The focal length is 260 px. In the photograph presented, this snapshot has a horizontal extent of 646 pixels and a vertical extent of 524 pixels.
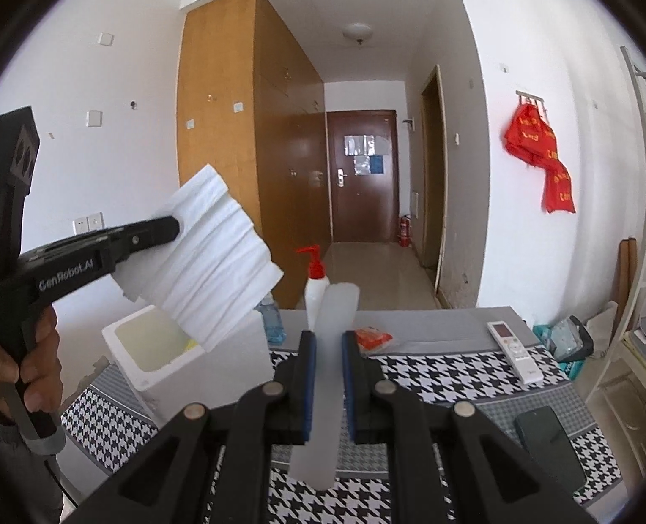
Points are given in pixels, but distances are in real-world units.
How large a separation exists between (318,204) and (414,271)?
139.1 centimetres

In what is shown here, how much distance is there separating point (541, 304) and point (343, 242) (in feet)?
10.025

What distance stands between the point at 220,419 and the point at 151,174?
164.2 cm

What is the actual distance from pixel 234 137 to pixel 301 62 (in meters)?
1.575

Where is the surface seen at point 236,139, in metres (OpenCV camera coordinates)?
(-0.508, -0.724, 1.351)

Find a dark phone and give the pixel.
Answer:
(549, 444)

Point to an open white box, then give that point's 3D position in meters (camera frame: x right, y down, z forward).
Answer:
(226, 356), at (-0.106, 0.102, 0.257)

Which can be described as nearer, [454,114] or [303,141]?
[454,114]

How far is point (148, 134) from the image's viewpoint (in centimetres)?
114.1

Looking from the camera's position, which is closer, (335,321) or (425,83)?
(335,321)

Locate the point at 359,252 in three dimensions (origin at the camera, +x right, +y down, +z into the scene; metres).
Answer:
(0.504, -0.135, 3.559)

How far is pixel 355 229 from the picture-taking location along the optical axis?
399.1cm

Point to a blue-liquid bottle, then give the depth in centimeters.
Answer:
[273,320], 49.3 centimeters

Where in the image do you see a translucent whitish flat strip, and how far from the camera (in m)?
(336, 318), 0.138 m

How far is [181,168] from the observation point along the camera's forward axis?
146.1 cm

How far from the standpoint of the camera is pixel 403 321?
1.793 feet

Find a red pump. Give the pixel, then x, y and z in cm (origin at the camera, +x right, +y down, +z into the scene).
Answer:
[317,284], at (-0.9, 3.7, 42.7)

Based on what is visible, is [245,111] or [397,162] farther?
[397,162]

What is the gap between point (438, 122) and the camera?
223.2 cm

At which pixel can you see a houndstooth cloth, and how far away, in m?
(433, 377), 0.376 m

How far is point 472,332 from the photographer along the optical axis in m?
0.474

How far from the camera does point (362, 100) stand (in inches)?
130.86

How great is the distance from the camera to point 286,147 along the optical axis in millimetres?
1900
